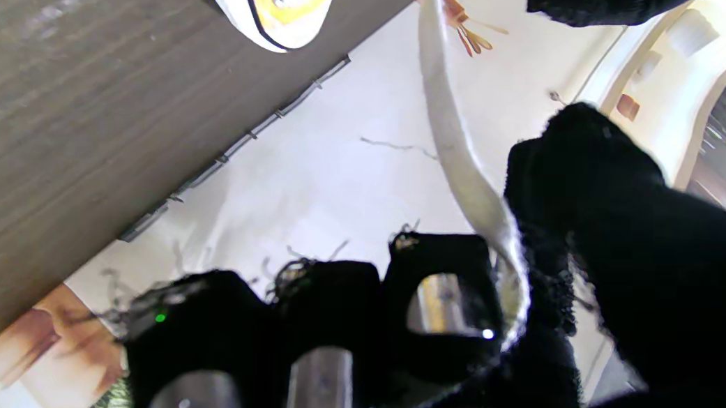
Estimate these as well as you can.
**I want to know how far the spot at column 467, row 83 is from the camera.**
25.2 inches.

**Give the 3D distance separating the spot at column 467, row 83 and the spot at column 114, row 399.**
24.9 inches.

**What's nearer the camera in this picture, the spot at column 107, row 280 or the spot at column 261, row 10?**
The spot at column 261, row 10.

**Camera-to-spot at column 291, row 84 range?**
19.9 inches.

**how far away is the spot at column 242, row 79 from the camera in this shot**
15.1 inches.

